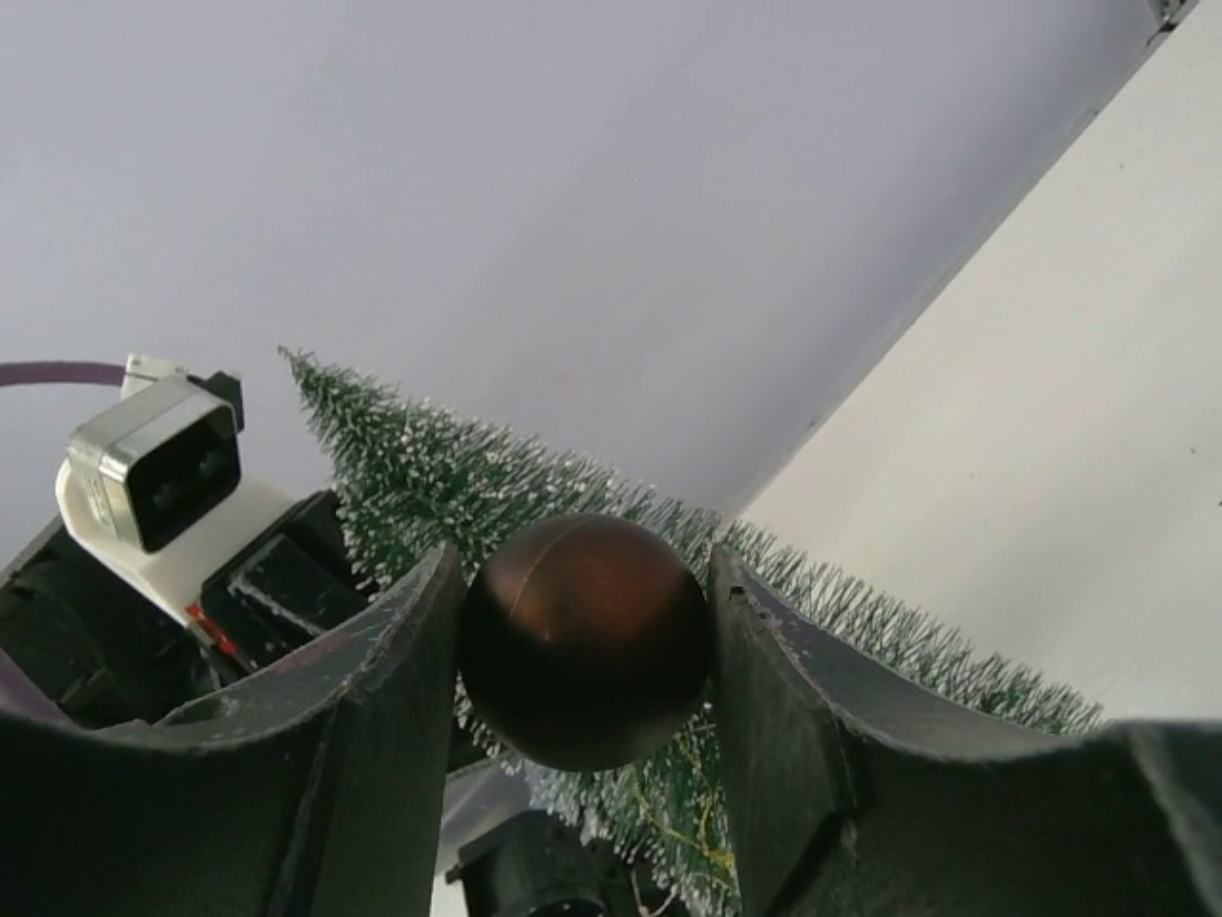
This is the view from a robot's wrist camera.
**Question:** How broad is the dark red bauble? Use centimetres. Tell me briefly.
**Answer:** About 4.4 cm.

